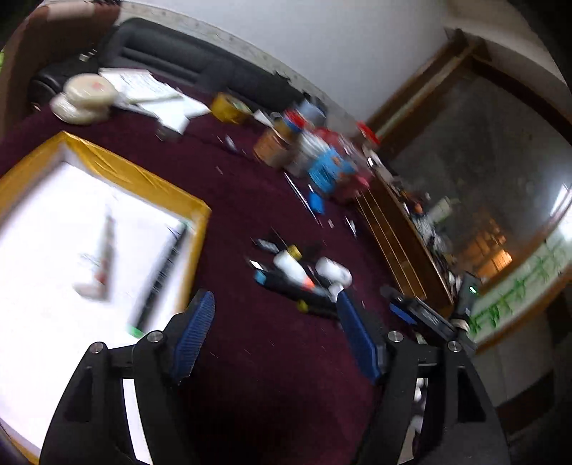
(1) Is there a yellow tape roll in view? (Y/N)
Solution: Y.
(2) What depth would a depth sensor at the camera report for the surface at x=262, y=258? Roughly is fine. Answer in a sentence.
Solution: The depth is 320 millimeters.
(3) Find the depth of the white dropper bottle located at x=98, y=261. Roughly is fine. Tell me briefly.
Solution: Looks like 161 millimeters.
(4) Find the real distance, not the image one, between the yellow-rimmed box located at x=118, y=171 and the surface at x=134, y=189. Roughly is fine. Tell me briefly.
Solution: Roughly 31 millimeters in a straight line.
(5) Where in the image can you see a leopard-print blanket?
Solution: I can't see the leopard-print blanket here.
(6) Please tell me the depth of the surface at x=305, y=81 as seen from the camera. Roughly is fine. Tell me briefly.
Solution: Roughly 1419 millimeters.
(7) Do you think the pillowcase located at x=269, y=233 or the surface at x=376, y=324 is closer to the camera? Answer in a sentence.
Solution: I can't spot any pillowcase.
